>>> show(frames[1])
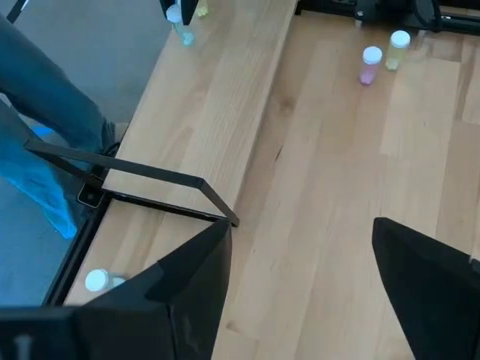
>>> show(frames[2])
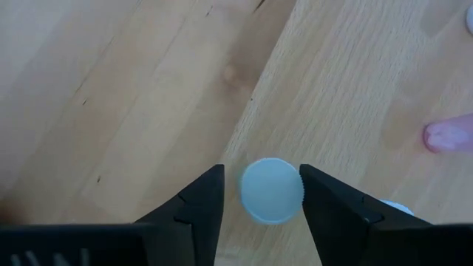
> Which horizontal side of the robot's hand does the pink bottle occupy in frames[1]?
right
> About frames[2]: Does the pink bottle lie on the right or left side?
right
